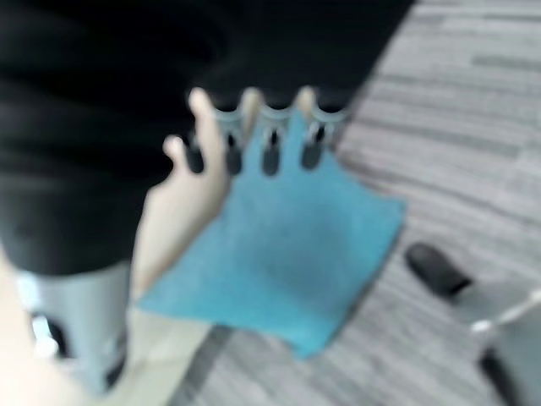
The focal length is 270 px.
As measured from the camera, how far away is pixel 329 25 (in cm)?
6.4

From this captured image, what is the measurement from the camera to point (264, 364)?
0.661 m

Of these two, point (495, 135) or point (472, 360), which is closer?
point (472, 360)

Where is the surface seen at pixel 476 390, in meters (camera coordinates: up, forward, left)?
(-0.297, 0.449, -0.372)

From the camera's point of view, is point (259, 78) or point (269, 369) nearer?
point (259, 78)

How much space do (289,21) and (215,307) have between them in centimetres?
39.1

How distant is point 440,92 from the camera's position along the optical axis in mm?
627

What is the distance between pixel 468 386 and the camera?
455mm

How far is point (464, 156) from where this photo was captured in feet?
1.837

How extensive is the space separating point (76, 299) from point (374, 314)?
0.583 metres

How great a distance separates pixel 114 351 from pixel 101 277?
62 mm

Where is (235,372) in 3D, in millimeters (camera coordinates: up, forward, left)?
(-407, 696, 58)

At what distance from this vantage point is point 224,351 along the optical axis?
2.388 feet

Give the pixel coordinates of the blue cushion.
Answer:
[288, 255]

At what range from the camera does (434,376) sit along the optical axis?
48.4 centimetres

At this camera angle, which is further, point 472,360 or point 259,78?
point 472,360

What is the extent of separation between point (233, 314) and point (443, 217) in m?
0.459

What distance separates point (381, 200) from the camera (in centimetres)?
52.1
